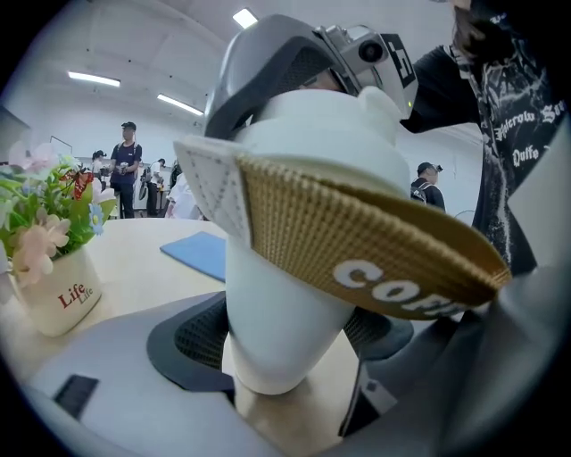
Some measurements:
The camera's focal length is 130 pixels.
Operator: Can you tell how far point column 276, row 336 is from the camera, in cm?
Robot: Somewhere near 5.1 centimetres.
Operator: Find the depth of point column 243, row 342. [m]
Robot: Approximately 0.060 metres.
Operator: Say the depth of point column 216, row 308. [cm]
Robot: It's about 6.4 centimetres away.
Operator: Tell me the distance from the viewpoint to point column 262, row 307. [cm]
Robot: The camera is 4.9 centimetres from point column 262, row 307.
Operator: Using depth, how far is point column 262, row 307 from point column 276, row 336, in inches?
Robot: 0.7 inches
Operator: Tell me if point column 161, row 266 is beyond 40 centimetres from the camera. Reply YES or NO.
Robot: NO
